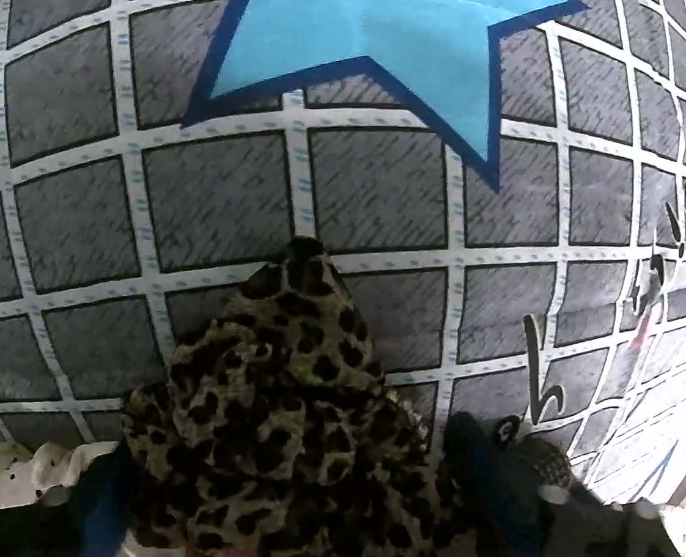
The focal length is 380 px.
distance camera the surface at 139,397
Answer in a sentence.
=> The surface at 139,397 sits about 9.6 centimetres away.
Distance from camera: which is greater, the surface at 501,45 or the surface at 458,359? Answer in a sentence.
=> It would be the surface at 458,359.
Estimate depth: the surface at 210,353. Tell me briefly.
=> 8.5 centimetres.
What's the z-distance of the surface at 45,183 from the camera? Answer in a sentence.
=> I'd say 7.6 centimetres.
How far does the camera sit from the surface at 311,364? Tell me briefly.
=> Somewhere near 8.5 centimetres.
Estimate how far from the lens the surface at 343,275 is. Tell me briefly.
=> Depth: 10.1 centimetres.
